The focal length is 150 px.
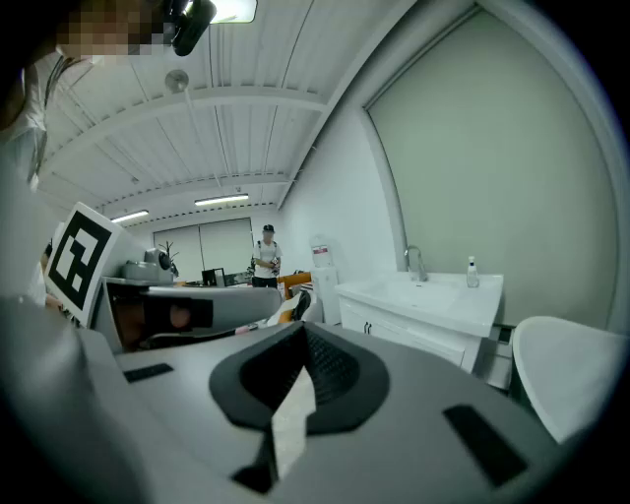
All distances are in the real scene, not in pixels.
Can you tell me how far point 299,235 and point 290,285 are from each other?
4.057ft

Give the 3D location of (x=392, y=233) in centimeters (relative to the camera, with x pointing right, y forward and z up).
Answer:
(67.4, 115.6, 15.5)

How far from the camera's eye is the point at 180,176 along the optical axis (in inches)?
79.81

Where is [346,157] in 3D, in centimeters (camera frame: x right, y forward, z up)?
(38.5, 149.8, 108.1)

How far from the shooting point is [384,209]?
118.9cm

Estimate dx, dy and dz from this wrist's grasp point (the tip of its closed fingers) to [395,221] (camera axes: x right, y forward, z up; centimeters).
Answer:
(72.4, 106.5, 31.4)

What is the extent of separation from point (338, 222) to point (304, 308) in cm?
118.4

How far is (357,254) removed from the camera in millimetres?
1611

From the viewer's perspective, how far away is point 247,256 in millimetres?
4301

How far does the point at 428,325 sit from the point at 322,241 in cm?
168.2

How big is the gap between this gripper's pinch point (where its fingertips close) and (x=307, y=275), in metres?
2.649

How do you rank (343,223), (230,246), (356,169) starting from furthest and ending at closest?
(230,246), (343,223), (356,169)

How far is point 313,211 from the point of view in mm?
2492

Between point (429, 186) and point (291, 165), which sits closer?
point (429, 186)

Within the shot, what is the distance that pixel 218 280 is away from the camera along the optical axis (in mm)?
3757

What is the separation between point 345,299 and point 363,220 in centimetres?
81.1

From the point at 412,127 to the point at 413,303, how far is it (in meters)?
1.385

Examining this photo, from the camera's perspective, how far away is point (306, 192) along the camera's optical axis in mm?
2635

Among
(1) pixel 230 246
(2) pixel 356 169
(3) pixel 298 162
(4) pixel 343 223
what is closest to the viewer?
(2) pixel 356 169

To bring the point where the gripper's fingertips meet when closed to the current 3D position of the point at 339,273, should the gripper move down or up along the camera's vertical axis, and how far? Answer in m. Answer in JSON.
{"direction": "down", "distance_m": 0.238}

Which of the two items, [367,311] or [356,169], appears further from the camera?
[356,169]

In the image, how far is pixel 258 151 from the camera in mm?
2101

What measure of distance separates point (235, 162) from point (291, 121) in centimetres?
125.6

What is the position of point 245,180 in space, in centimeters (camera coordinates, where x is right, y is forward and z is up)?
(-134.2, 269.7, 145.0)

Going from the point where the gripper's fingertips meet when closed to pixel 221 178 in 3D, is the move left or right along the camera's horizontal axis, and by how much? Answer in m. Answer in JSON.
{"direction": "left", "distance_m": 1.772}

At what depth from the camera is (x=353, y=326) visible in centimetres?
104.2

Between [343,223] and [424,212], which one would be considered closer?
[424,212]
